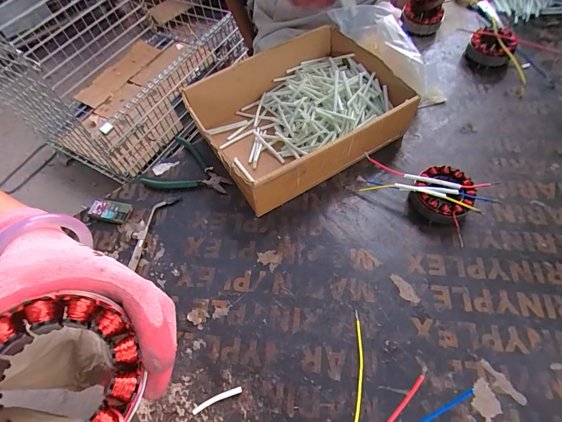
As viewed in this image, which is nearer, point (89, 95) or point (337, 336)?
point (337, 336)

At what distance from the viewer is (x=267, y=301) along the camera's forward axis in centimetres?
43.5

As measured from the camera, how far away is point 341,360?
39.4 cm

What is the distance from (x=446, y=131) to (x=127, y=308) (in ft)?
1.886

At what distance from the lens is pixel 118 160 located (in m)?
1.012

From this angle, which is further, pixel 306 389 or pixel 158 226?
pixel 158 226

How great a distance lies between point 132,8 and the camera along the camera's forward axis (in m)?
1.679

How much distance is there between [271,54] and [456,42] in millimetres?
417

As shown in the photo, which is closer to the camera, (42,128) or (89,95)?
(42,128)

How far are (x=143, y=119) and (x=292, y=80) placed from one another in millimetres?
651

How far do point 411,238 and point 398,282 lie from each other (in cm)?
7.4

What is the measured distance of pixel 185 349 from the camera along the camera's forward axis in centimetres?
41.2

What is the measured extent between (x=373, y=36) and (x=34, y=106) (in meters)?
1.024

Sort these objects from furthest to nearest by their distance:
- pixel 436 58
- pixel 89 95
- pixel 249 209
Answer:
pixel 89 95, pixel 436 58, pixel 249 209

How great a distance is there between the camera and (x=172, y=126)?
115.1 centimetres

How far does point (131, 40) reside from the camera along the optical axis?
61.90 inches

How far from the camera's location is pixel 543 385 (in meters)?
0.368

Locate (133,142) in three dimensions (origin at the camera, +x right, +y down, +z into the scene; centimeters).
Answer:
(-48.7, -22.5, 103.4)

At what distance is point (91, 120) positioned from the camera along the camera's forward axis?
4.145 ft

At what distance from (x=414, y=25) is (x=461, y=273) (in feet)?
1.973

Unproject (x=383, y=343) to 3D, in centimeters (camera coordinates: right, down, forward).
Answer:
(13.1, 16.9, 40.0)

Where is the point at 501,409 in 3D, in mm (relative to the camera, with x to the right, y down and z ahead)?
(253, 227, 359)

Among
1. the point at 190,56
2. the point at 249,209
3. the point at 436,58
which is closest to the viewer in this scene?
the point at 249,209
